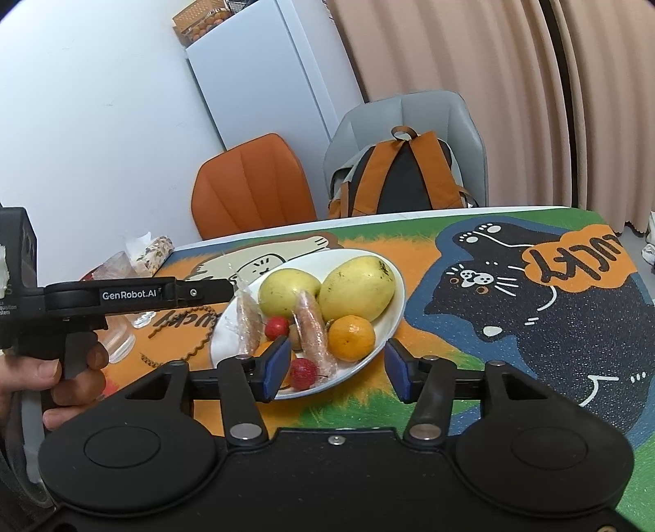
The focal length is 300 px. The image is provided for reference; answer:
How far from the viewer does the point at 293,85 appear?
96.8 centimetres

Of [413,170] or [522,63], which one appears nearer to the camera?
[413,170]

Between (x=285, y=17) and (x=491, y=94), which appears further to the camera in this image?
(x=491, y=94)

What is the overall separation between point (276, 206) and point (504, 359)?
1042 mm

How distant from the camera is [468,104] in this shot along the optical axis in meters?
1.163

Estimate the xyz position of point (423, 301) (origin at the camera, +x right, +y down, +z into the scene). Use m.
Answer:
(0.090, 0.033, 0.307)

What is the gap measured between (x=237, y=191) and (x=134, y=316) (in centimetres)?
79.0

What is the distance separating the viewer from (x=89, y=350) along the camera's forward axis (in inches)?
5.79

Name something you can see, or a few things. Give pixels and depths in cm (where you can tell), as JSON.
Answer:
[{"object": "small brown fruit", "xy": [296, 332]}, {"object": "orange", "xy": [352, 338], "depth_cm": 24.2}, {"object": "table mat", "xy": [532, 311], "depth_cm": 24.2}]

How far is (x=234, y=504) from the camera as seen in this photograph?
0.037 meters

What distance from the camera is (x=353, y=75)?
124.7 cm

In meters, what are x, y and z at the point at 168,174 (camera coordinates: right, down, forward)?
(-0.640, -0.361, 1.001)

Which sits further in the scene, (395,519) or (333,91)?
(333,91)

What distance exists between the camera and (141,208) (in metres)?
0.903

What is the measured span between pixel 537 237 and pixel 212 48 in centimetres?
129.6

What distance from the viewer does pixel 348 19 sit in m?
1.084

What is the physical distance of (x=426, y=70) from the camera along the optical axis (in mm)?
1150

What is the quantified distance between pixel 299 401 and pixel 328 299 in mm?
97
